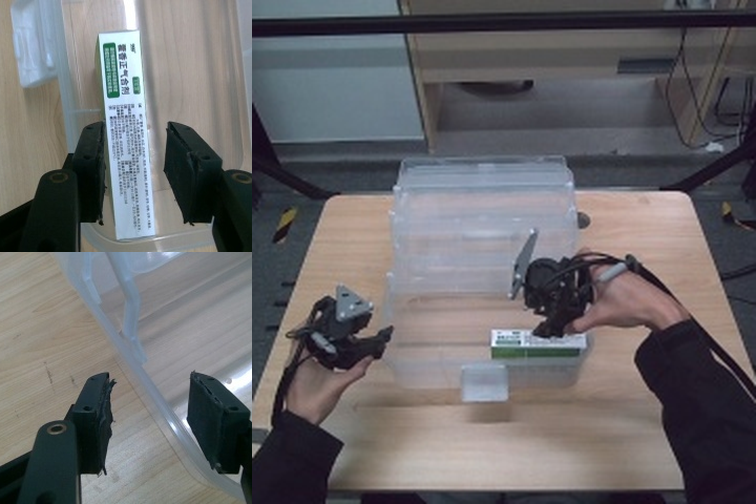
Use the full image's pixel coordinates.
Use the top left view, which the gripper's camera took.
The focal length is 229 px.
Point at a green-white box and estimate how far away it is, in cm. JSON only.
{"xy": [128, 146], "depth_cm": 15.4}
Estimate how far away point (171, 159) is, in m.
0.097
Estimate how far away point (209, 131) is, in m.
0.257
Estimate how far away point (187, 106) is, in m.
0.254
